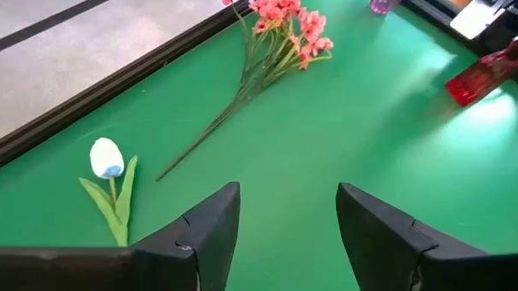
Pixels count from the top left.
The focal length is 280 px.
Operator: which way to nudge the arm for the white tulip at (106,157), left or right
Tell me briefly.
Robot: Left, no doubt.
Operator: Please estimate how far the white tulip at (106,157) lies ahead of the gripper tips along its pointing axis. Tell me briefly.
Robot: Around 20.5 centimetres to go.
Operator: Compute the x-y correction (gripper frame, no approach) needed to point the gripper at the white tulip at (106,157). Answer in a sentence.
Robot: Move the gripper 19.7 centimetres left and 6.5 centimetres down.
